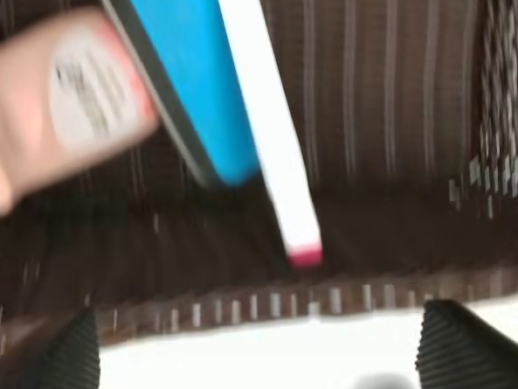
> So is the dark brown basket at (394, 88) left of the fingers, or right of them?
right
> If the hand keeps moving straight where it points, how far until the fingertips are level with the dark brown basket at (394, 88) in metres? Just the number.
0.166
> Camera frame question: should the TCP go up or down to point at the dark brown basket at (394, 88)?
up
